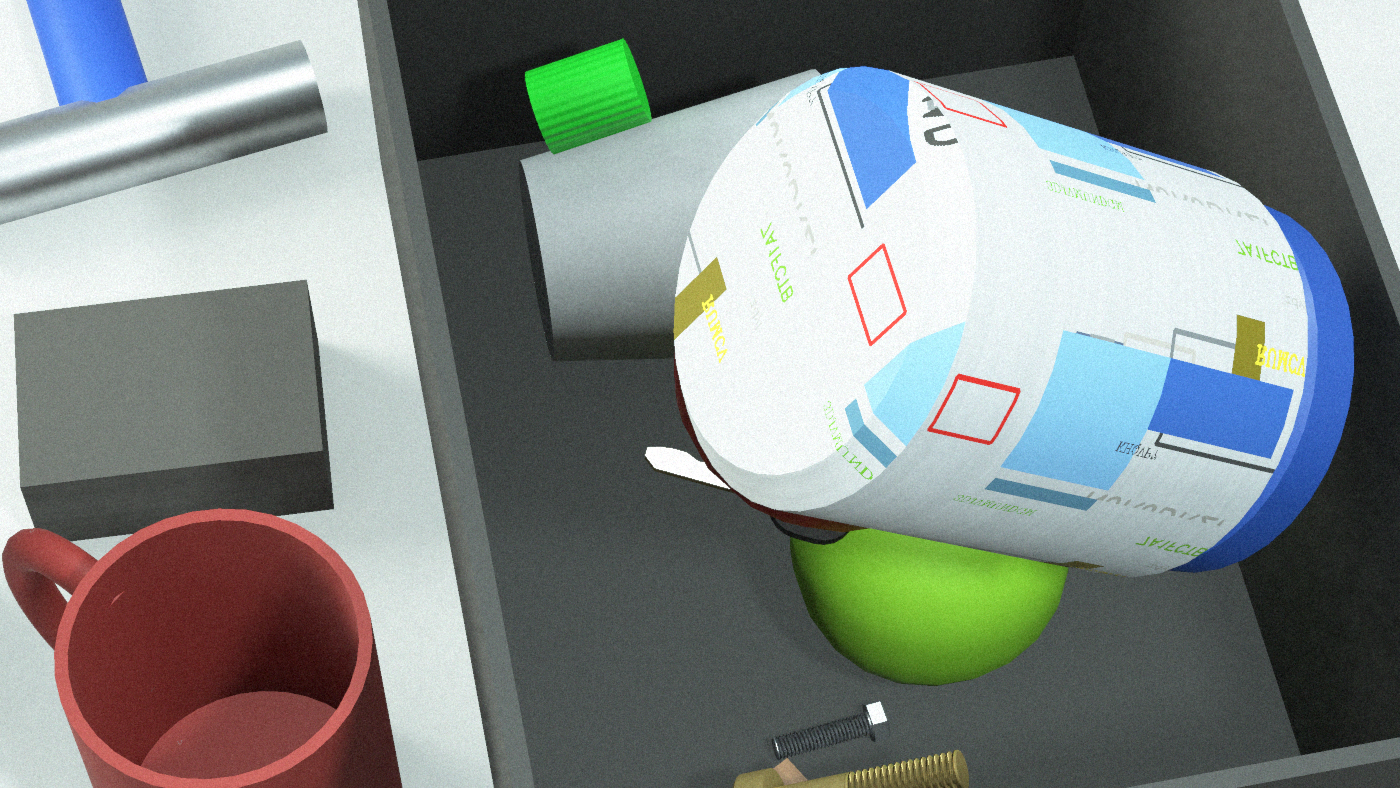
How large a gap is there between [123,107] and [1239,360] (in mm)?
365

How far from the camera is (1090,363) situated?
61.2cm

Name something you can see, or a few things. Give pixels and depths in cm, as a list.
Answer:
- block [171,409]: 82.9 cm
- jar [1006,334]: 59.9 cm

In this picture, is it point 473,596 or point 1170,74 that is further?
point 1170,74

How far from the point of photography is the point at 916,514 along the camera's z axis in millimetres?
622

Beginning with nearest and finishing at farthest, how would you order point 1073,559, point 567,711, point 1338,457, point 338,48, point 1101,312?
point 1101,312 < point 1073,559 < point 1338,457 < point 567,711 < point 338,48

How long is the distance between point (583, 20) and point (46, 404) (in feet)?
0.563

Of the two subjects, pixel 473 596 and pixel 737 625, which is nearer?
pixel 473 596

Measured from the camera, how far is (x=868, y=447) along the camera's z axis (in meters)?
0.602

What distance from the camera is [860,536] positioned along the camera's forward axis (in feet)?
2.517

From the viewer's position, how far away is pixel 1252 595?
2.713 feet

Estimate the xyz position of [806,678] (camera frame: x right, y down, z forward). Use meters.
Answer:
(0.027, 0.071, 0.819)

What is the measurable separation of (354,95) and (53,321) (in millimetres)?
121

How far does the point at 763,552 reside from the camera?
32.97 inches

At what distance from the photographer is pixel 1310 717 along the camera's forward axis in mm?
792

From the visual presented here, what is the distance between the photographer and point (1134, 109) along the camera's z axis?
863 mm

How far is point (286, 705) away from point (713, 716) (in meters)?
0.106

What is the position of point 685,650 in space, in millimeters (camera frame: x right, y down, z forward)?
(-4, 64, 823)
